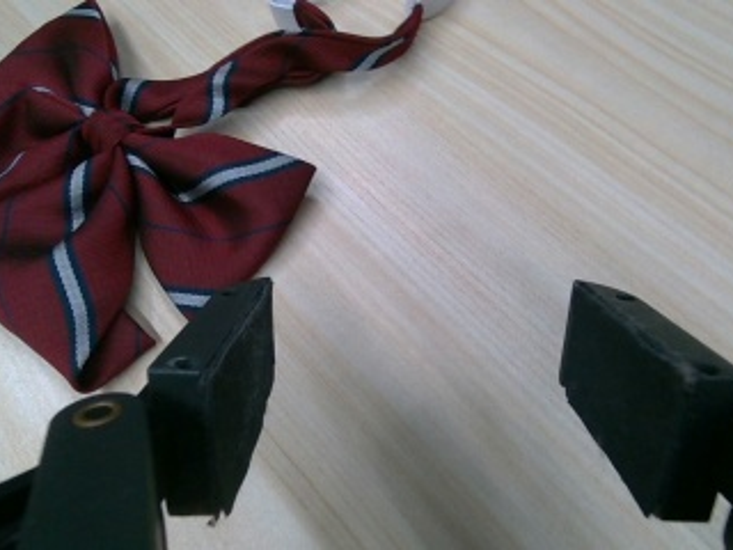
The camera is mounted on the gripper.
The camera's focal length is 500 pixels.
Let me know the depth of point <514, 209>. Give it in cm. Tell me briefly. Seen from the camera, point <514, 209> lies at a depth of 15.7 centimetres.
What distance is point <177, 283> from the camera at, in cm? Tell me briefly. From the viewpoint of this photo, point <177, 283> is 14.3 centimetres away.
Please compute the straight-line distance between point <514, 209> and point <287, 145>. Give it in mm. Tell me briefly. Taking depth into account, point <514, 209> and point <287, 145> are 78 millimetres apart.
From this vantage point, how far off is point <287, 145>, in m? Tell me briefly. Point <287, 145> is at a depth of 0.169 metres.
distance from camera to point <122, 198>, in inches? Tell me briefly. The camera sees point <122, 198> at a depth of 5.9 inches.
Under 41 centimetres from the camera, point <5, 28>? Yes.
